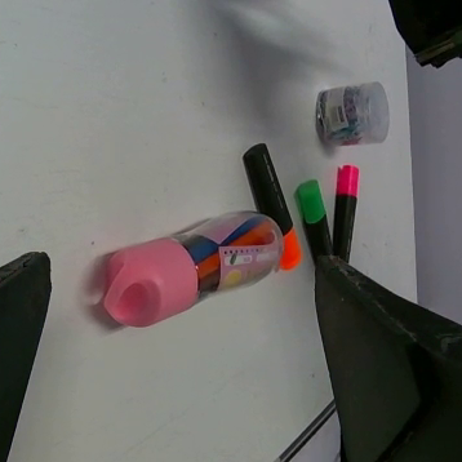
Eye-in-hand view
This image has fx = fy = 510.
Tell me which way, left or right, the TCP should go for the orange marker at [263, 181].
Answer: Right
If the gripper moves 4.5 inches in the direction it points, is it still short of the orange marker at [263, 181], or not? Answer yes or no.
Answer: Yes
